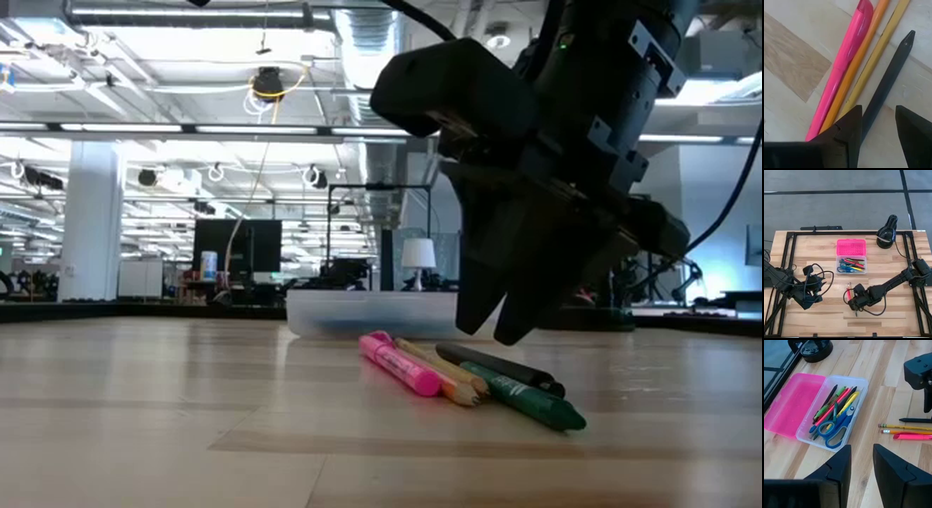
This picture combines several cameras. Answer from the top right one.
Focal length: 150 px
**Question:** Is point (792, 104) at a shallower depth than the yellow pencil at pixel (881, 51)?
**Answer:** No

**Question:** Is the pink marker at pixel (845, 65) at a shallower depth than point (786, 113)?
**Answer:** Yes

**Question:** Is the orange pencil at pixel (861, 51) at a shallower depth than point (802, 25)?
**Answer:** Yes

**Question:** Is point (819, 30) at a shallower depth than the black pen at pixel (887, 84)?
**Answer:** No

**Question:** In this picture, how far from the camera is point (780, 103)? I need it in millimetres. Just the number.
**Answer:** 160

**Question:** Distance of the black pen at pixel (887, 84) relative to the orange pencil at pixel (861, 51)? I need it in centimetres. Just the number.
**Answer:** 3.5

